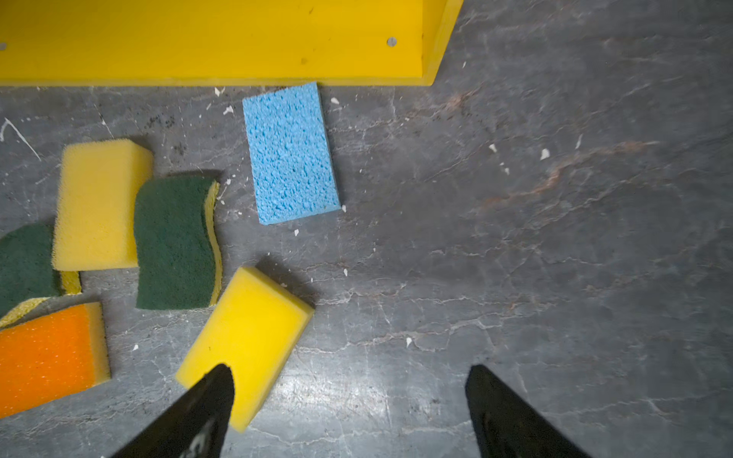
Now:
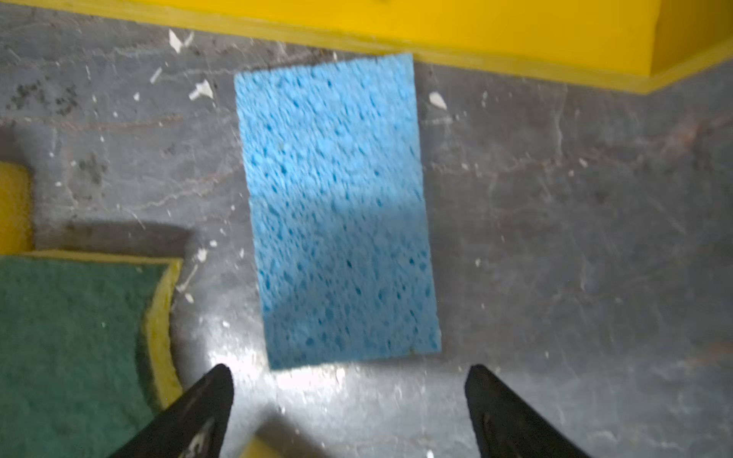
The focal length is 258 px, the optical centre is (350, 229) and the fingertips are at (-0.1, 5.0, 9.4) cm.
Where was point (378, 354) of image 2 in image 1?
[309, 210]
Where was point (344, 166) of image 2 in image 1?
[290, 129]
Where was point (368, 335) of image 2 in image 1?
[304, 201]
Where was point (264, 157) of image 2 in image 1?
[255, 130]
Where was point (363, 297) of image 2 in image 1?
[300, 184]
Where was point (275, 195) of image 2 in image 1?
[260, 145]
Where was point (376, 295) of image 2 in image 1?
[306, 183]
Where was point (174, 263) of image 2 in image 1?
[216, 183]
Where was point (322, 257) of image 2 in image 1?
[281, 169]
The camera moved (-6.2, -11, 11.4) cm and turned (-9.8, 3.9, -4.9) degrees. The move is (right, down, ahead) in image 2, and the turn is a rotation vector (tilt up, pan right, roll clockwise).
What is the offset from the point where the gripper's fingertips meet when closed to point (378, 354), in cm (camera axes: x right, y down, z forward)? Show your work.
Match in image 1: (309, 210)
Lens distortion: small
Corrected for the turn = (309, 210) rotated by (9.8, -3.9, 4.9) degrees = (293, 160)
Disparity in y = 160 - 354 = -194 px
Pixels from centre = 160 - 229 = -69 px
Depth = (focal length * move down - pixels from centre * move ahead) / disparity = (258 * (-11) - (-69) * 11.4) / (-194) = (-2838 - (-786.6)) / (-194) = -2051.4 / (-194) = 10.6 cm
Right of the camera ≈ 1.1 cm
Down from the camera ≈ 4.8 cm
From the fingertips = (right, down, depth) - fingertips = (1.1, 4.8, 10.6) - (-0.1, 5.0, 9.4) = (1.2, -0.2, 1.2) cm
Between the fingers? maybe
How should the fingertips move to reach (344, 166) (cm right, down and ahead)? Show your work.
Match in image 1: (290, 129)
Lens distortion: small, but non-square pixels can throw off triangulation
Depth by eye ≈ 10.9 cm
Right of the camera ≈ -0.2 cm
Down from the camera ≈ -2.5 cm
From the fingertips = (right, down, depth) - fingertips = (-0.2, -2.5, 10.9) - (-0.1, 5.0, 9.4) = (-0.1, -7.5, 1.5) cm
Between the fingers? no
